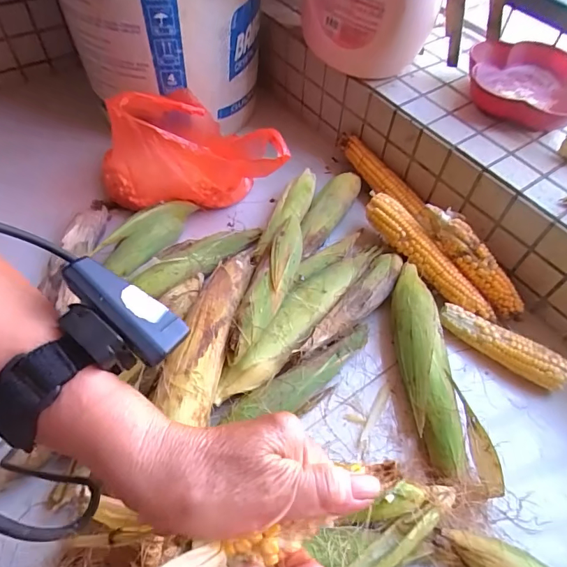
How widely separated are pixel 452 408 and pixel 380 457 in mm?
90

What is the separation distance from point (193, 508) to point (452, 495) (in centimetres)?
29.8

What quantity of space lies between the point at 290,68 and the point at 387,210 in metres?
0.364

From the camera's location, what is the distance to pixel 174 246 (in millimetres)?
527

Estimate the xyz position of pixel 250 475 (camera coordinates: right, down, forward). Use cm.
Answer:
(-1.5, 8.9, 19.4)

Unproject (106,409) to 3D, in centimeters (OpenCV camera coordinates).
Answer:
(-8.4, 6.0, 19.9)

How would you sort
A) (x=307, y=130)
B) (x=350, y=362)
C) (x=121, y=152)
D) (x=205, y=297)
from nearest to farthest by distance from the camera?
1. (x=205, y=297)
2. (x=350, y=362)
3. (x=121, y=152)
4. (x=307, y=130)

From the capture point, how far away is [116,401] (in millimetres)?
203

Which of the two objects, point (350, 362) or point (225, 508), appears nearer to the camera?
point (225, 508)

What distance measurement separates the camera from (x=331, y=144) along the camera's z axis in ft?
2.351

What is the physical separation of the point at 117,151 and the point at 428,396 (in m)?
0.490

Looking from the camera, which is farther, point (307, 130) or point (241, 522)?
point (307, 130)

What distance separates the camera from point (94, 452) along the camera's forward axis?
0.196 metres

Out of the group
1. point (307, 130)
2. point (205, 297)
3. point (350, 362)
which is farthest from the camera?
point (307, 130)

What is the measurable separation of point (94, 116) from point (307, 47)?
0.370 metres

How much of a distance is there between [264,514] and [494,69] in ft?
2.200

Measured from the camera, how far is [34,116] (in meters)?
0.744

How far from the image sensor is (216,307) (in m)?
0.432

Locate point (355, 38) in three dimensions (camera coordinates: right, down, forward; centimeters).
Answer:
(9.4, -32.1, 54.6)

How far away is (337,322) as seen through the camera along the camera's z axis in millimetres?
472

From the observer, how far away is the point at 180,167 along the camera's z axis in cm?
56.1

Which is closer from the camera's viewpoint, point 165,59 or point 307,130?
point 165,59

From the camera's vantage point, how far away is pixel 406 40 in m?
0.560
